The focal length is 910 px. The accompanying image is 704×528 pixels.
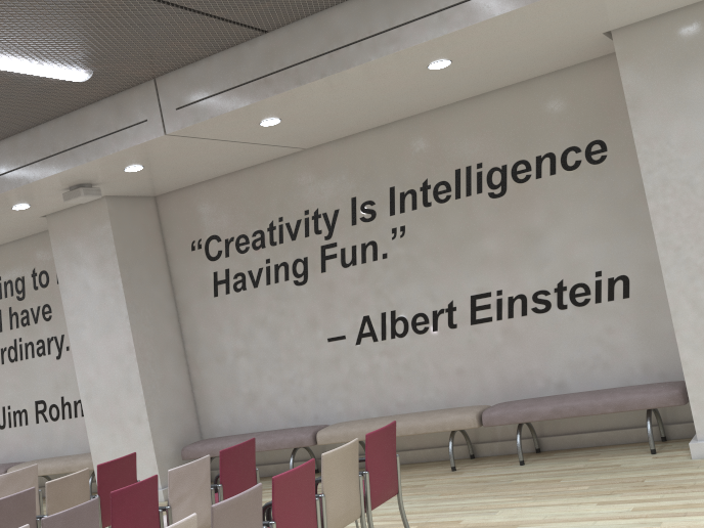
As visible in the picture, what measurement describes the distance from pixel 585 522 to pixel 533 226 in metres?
3.37

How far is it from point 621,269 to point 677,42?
2.12 m

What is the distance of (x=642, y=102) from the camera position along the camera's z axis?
7412 mm

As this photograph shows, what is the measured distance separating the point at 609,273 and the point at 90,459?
657 cm

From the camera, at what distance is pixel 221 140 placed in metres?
8.55

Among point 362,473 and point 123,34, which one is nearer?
point 362,473

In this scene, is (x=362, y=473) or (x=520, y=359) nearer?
(x=362, y=473)

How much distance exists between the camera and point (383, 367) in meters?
9.63

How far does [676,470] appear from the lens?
23.2 ft

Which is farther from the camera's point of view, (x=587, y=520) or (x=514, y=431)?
(x=514, y=431)

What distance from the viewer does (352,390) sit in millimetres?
9819

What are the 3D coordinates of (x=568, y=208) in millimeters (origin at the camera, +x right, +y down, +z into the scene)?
(2023, -520, 8594)

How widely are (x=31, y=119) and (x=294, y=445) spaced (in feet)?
13.8

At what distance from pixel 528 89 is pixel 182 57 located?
3320mm

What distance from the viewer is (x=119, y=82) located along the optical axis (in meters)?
7.74

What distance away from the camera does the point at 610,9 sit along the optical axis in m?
6.81

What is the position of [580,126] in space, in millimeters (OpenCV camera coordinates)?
(2110, -1270, 8503)

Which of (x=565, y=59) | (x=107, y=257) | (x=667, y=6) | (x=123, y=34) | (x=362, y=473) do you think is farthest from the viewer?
(x=107, y=257)

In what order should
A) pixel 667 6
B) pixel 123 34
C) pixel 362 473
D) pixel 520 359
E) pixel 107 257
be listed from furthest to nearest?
pixel 107 257 > pixel 520 359 > pixel 667 6 > pixel 123 34 > pixel 362 473

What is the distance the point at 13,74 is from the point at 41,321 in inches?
228

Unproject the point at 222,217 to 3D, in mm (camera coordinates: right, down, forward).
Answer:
(-1508, -541, 10527)

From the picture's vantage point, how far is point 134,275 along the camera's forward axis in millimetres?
10403

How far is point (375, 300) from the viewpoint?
31.6 ft
